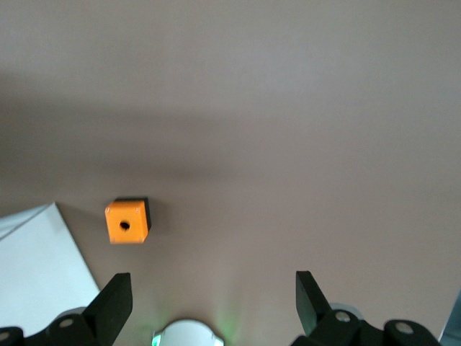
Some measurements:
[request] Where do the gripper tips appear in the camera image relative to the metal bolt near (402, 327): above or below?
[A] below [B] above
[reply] B
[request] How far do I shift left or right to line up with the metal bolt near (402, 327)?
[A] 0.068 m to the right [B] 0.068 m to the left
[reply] A
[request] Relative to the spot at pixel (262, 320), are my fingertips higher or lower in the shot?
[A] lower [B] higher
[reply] B
